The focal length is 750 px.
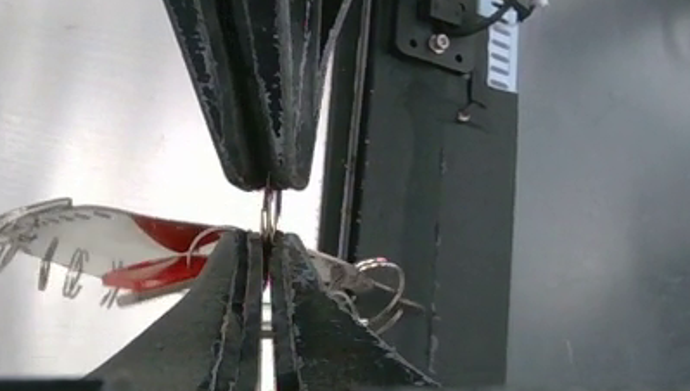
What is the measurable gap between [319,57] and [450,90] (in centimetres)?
40.1

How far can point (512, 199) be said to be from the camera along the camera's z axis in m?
0.557

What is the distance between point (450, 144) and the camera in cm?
53.3

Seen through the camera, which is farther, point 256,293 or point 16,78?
point 16,78

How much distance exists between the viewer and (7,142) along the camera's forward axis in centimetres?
37.9

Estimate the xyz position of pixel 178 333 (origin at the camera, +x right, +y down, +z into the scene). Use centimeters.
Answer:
(-2.1, 1.7, 9.2)

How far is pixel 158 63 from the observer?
428mm

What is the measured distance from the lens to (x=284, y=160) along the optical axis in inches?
5.43

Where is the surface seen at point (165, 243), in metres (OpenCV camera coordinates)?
(-0.040, 0.010, 0.162)

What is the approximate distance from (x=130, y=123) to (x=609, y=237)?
15.14 inches

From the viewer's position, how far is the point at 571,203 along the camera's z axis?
0.590m

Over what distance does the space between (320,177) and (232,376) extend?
39.8cm

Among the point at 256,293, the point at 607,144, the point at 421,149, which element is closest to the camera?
the point at 256,293

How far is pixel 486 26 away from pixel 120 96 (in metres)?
0.267

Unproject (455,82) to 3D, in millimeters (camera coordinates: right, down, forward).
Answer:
(77, -81, 542)

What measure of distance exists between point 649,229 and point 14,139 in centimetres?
49.1

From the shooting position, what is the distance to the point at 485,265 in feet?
1.753

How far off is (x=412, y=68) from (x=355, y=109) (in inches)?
2.20

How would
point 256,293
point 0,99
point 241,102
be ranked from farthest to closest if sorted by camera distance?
point 0,99 → point 241,102 → point 256,293

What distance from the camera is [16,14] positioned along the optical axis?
388 millimetres

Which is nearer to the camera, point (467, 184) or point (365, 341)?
point (365, 341)

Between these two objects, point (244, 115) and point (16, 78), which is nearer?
point (244, 115)

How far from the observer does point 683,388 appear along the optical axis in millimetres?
624
